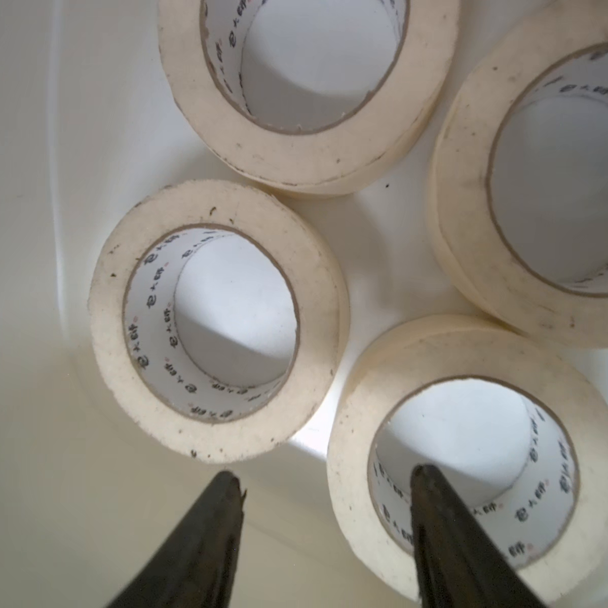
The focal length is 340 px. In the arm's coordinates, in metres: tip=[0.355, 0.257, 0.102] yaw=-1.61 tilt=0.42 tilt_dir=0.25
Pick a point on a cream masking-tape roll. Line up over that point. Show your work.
Cream masking-tape roll: at (551, 516)
Going straight down, the gripper lands at: (333, 419)
Gap right in the image ≈ 0.092 m
Gap up in the image ≈ -0.038 m
Image right, in the arm's axes = (cos(yaw), sin(yaw)) = (cos(-1.61), sin(-1.61)) = (-0.039, -0.999)
Image up, in the arm's axes = (-sin(yaw), cos(yaw)) = (0.999, -0.039)
Move = gap right × image right + gap up × image up = 0.092 × (-0.039, -0.999) + (-0.038) × (0.999, -0.039) = (-0.042, -0.090) m
Target = tip + move = (0.355, 0.257) + (-0.042, -0.090) = (0.313, 0.167) m
Length of the move = √((-0.042)² + (-0.090)²) = 0.099 m
Lined up before moving (within 0.02 m)? 0.099 ≥ 0.02, so no
